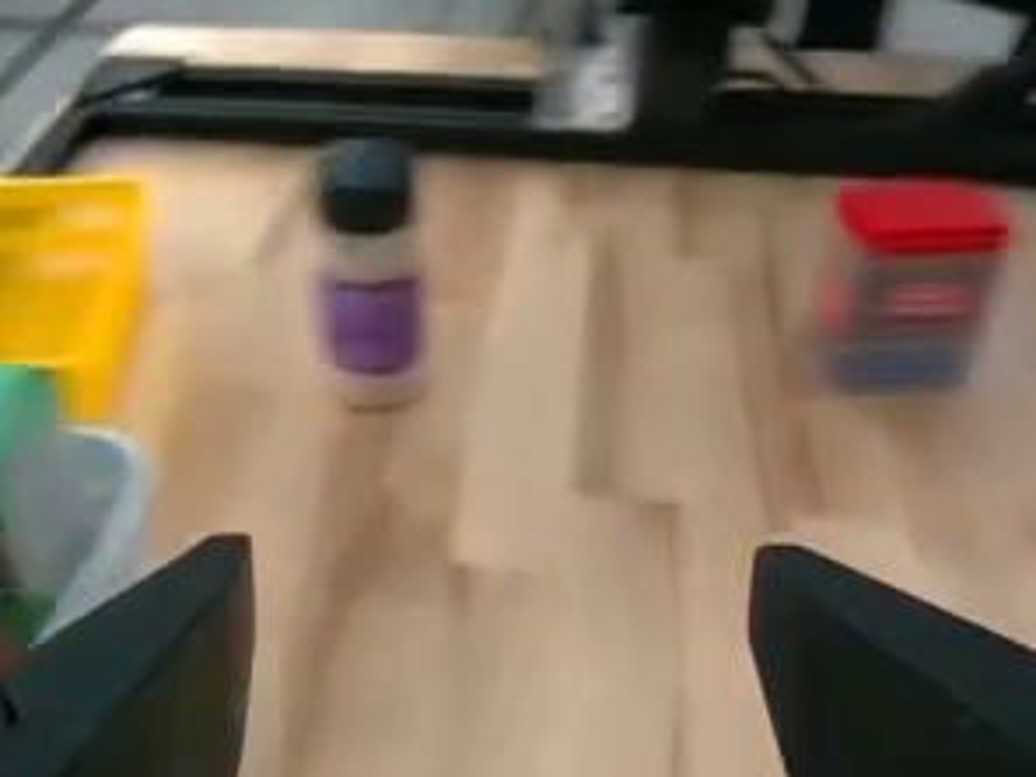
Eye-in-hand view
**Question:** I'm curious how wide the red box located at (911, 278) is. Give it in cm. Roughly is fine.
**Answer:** 7 centimetres

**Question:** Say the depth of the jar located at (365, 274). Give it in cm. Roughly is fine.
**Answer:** 46 centimetres

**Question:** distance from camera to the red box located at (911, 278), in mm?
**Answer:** 470 millimetres

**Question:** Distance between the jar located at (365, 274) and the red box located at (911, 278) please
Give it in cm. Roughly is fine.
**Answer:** 23 centimetres

